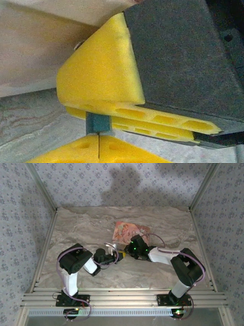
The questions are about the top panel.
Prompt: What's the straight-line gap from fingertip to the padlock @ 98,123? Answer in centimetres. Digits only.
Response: 1.0

